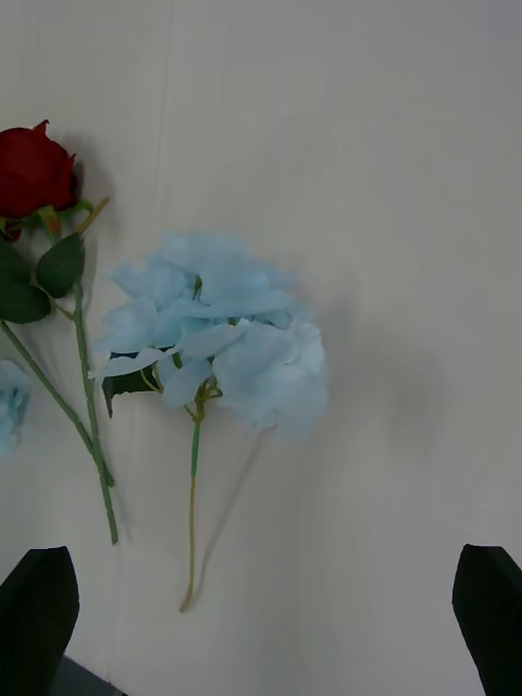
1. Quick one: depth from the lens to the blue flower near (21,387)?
0.401 m
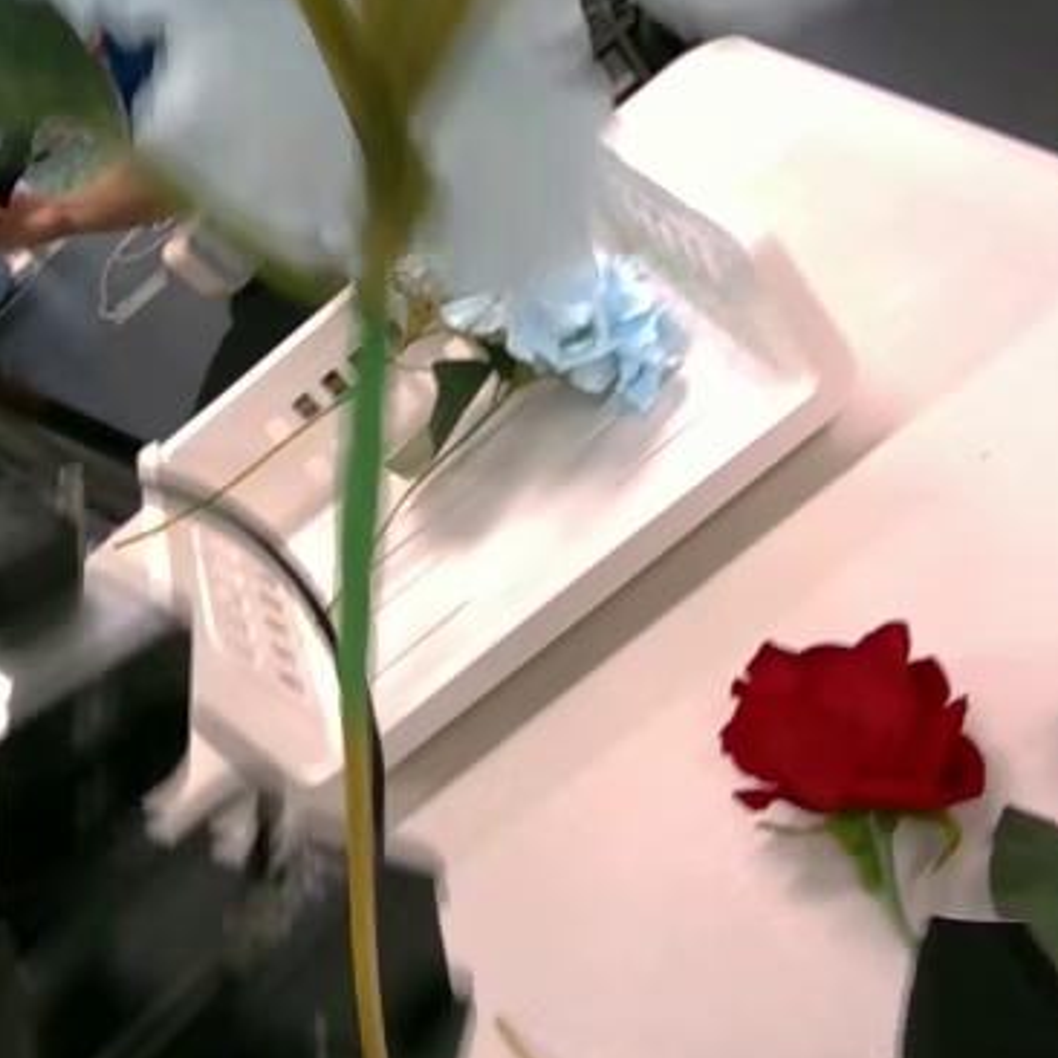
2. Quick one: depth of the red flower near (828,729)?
0.406 m
